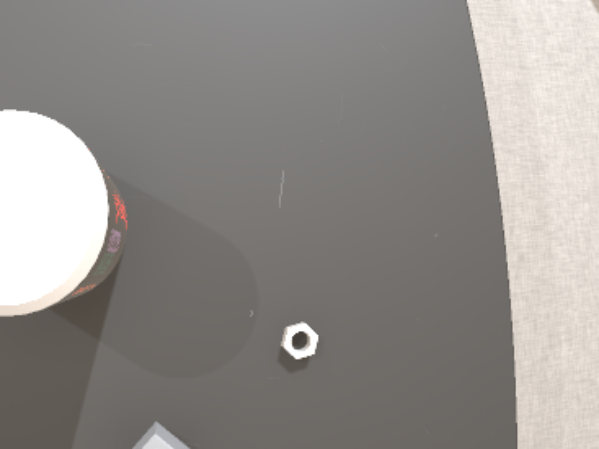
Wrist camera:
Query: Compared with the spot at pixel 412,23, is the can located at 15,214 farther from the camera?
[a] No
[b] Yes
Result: [a] No
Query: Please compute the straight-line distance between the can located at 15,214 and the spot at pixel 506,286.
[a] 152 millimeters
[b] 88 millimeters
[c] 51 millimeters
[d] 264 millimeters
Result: [d] 264 millimeters
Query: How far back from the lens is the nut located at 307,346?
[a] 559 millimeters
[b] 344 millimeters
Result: [b] 344 millimeters
